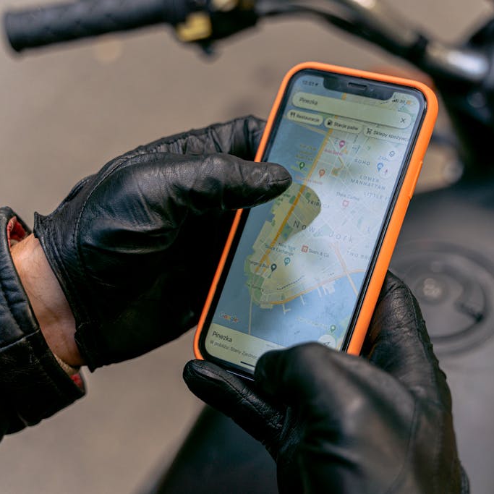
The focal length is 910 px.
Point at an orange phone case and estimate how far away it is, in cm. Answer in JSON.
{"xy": [395, 213], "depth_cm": 43.9}
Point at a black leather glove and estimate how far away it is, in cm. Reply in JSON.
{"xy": [152, 235], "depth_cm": 44.1}
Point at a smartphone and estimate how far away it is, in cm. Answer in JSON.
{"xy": [319, 215], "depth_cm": 45.3}
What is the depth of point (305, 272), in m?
0.449
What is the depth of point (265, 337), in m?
0.447
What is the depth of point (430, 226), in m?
0.549
